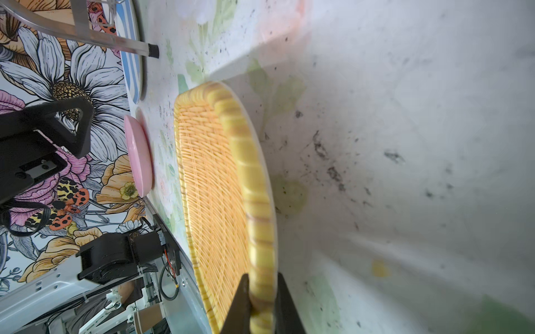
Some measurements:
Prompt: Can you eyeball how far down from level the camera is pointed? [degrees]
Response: 41

